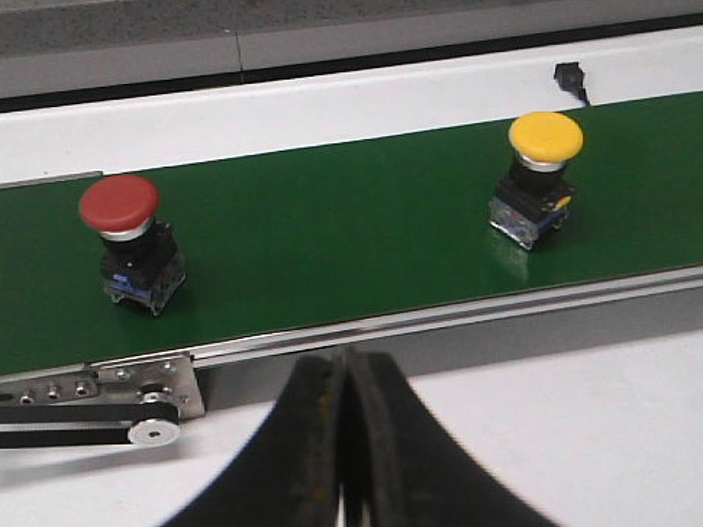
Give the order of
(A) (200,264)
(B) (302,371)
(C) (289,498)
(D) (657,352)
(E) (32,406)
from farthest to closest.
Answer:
(D) (657,352), (A) (200,264), (E) (32,406), (B) (302,371), (C) (289,498)

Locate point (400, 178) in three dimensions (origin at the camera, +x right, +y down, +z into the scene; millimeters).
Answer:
(32, -55, 463)

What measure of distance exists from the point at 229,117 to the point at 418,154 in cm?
21.2

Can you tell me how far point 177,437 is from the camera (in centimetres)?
42.6

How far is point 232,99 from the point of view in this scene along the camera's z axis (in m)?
0.632

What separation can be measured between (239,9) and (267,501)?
0.572 m

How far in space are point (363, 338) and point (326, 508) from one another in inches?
12.86

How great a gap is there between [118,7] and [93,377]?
0.332 metres

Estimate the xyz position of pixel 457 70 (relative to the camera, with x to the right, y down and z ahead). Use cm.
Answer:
(9.7, -17.8, 65.1)

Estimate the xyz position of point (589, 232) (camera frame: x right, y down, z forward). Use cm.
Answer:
(14.2, -1.9, 42.8)

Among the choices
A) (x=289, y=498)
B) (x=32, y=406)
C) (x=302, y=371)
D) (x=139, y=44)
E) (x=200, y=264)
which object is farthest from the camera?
(x=139, y=44)

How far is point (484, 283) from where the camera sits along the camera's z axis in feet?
1.334

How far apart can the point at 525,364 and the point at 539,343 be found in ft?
0.063

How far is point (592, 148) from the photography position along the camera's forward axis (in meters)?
0.475

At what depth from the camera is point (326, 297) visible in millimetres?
403

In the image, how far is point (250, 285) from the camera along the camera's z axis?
0.410 m

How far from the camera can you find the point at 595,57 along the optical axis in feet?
2.153

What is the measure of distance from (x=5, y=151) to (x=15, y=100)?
0.211 ft

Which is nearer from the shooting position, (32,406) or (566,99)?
(32,406)

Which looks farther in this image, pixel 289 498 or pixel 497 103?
pixel 497 103

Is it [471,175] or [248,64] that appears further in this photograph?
[248,64]

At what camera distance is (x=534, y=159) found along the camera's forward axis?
14.88 inches

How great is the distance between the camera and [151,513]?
1.302ft
